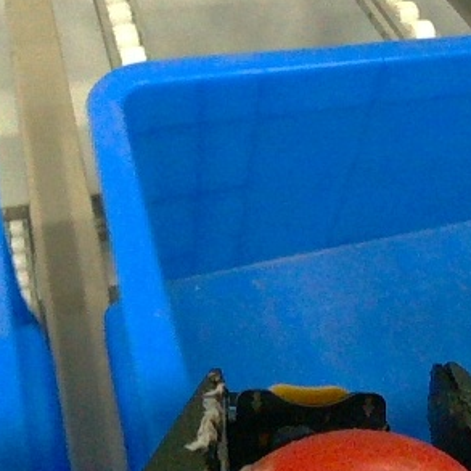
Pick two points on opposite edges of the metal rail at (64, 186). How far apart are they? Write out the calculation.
Physical span ≈ 3.6 cm
Endpoints: (30, 192), (85, 183)
Span in the image = √((85 − 30)² + (192 − 183)²) = 56 px
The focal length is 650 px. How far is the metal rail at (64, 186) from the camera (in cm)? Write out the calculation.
Distance from the camera = focal length × physical span ÷ span in the image = 650 × 3.6 ÷ 56 = 41.8 cm
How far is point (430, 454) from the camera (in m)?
0.074
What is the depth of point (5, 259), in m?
0.222
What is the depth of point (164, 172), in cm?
32.8
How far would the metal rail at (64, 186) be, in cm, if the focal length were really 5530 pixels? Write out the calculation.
Distance from the camera = focal length × physical span ÷ span in the image = 5530 × 3.6 ÷ 56 = 355.5 cm
